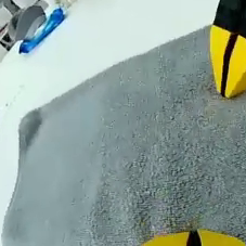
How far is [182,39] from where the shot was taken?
216mm

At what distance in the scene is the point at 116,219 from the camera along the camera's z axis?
0.147 meters

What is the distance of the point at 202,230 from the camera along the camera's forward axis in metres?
0.100

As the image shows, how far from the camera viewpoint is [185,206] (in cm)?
12.4

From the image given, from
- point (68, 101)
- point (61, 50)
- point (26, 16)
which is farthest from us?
point (26, 16)

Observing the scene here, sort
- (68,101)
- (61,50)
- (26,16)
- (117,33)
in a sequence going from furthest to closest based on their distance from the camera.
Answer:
(26,16) > (61,50) > (117,33) > (68,101)

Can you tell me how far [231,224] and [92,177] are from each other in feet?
0.373

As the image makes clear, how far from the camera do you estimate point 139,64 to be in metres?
0.233

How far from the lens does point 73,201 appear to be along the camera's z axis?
18.5 cm

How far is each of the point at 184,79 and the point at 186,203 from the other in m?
0.102

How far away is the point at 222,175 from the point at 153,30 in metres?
0.208

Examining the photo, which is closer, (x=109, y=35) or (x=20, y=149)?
(x=20, y=149)

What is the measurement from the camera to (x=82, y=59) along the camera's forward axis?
0.338m

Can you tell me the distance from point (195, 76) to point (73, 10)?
0.576 meters

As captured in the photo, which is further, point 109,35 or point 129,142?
point 109,35

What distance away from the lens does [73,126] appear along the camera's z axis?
0.239 m

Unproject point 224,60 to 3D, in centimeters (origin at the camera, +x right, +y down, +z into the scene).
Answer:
(6.4, -4.2, 13.5)

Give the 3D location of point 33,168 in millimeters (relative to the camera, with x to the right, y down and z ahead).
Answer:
(-109, 50, 251)

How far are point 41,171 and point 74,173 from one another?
5.9 cm

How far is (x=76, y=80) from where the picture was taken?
12.09 inches

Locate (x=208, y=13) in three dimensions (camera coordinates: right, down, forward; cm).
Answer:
(9.0, -12.8, 23.0)

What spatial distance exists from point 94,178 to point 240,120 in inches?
4.63

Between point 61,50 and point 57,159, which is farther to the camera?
point 61,50
